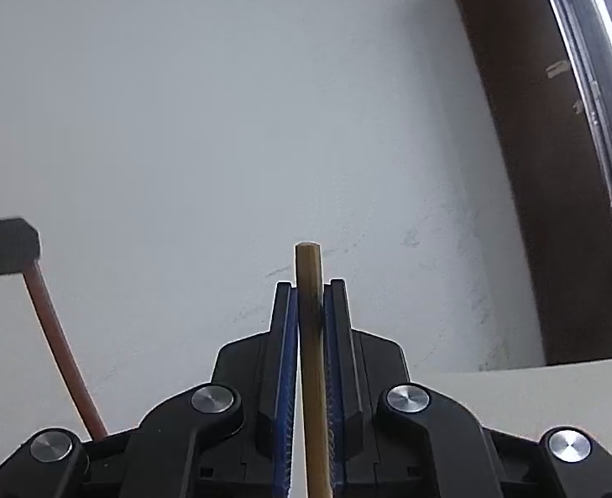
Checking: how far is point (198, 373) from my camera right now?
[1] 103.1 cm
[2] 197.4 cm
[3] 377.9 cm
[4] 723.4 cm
1
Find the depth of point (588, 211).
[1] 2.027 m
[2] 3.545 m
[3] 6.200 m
1
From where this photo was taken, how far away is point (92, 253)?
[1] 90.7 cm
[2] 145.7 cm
1
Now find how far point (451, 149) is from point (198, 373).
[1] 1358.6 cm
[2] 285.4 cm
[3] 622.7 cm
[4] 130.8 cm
4
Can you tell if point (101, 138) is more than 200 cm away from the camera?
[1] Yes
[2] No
2
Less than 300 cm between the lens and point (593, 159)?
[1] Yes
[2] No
1
